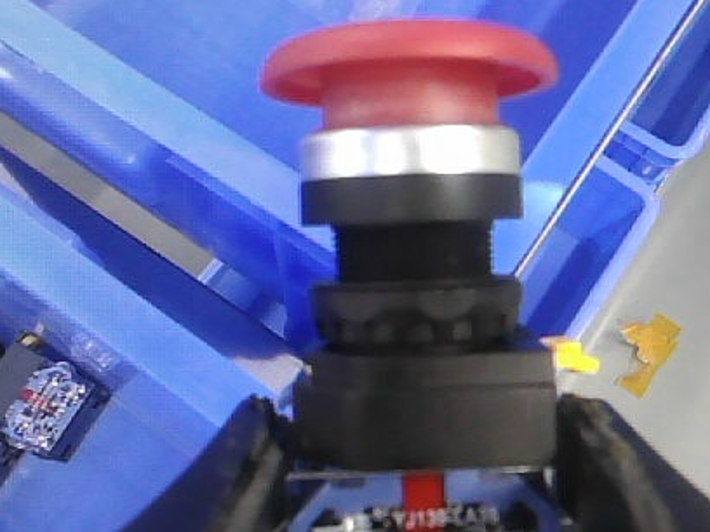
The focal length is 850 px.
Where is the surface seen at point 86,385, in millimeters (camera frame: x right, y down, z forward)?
(-107, 48, 353)

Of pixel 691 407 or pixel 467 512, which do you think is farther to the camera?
pixel 691 407

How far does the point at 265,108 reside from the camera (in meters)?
0.437

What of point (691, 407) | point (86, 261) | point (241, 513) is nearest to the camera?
point (241, 513)

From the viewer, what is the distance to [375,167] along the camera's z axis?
100 mm

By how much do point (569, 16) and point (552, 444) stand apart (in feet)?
1.340

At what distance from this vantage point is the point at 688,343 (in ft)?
4.176

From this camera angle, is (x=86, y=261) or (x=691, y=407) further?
(x=691, y=407)

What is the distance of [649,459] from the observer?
0.320 feet

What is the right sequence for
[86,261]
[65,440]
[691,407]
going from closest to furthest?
[86,261]
[65,440]
[691,407]

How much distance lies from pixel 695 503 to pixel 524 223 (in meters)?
0.158

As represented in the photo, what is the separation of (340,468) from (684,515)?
41 mm

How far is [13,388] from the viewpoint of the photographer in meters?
0.350

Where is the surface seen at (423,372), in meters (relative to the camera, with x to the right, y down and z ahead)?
(0.008, 0.013, 0.102)

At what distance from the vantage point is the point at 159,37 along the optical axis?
445 millimetres

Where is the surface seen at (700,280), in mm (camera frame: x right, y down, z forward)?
(542, 23, 1308)

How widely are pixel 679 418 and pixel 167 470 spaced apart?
103.9 centimetres

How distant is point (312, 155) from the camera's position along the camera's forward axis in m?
0.107

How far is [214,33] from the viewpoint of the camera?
450 millimetres

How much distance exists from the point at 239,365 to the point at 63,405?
0.153m

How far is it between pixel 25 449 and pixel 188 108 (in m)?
0.174

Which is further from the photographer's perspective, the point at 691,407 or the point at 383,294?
the point at 691,407

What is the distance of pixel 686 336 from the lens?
4.192 ft
